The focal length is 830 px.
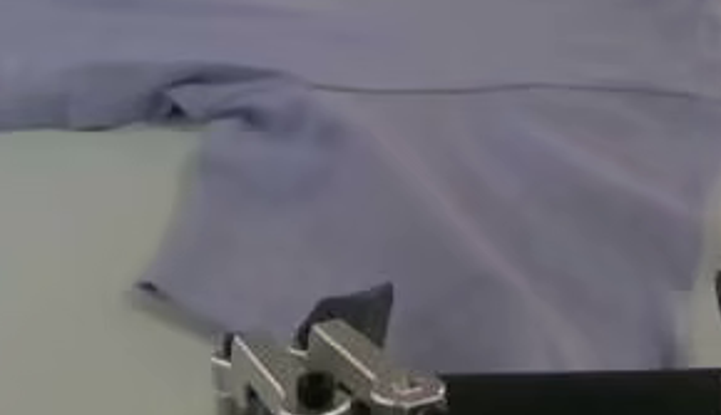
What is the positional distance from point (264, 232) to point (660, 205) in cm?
13.5

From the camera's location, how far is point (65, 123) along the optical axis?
1.108 ft

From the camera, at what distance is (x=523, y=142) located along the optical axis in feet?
1.01

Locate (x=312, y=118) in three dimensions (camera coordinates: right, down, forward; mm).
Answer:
(-17, -34, 323)

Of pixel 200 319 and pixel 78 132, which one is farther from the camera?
pixel 78 132

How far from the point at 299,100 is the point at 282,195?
0.174 feet

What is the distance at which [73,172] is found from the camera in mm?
316

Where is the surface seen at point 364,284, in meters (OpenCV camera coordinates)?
(0.002, 0.023, 0.259)

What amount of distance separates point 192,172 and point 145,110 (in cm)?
4.2

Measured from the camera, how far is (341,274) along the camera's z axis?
0.861 ft

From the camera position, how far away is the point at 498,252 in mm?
262

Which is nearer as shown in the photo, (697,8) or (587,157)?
(587,157)

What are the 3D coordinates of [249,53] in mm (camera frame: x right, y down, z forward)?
(-46, -66, 366)

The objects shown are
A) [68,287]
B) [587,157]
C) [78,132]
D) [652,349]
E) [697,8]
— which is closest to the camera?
[652,349]

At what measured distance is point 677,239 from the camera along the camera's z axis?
0.27 meters

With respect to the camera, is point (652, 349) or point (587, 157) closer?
point (652, 349)

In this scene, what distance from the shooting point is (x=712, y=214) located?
27.4 cm

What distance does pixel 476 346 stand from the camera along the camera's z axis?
0.23m

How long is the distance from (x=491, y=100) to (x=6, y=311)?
0.18 meters

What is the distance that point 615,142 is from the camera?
12.11 inches

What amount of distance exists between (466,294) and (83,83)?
19.2 cm

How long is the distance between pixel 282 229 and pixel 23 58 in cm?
16.4

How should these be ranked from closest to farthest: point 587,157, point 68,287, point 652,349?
point 652,349
point 68,287
point 587,157
